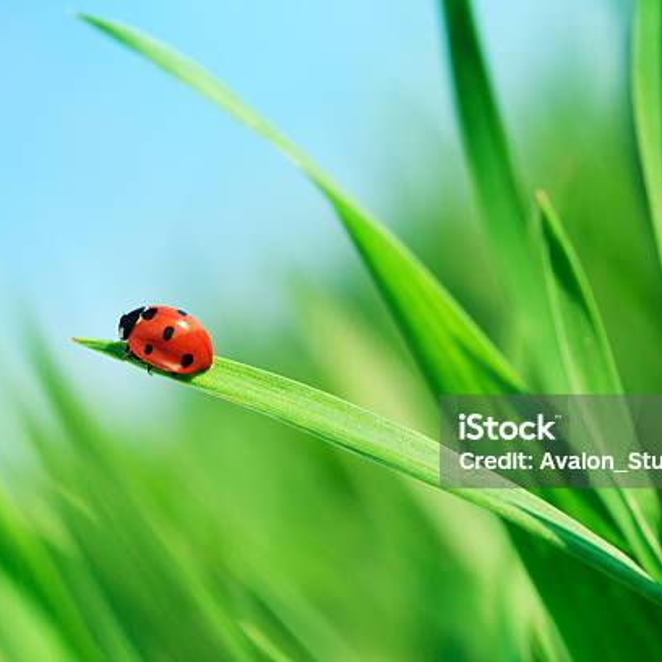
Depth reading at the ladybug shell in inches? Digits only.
4.3
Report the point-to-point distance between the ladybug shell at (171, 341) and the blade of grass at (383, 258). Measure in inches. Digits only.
1.0
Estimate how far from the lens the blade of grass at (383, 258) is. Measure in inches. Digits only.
3.7
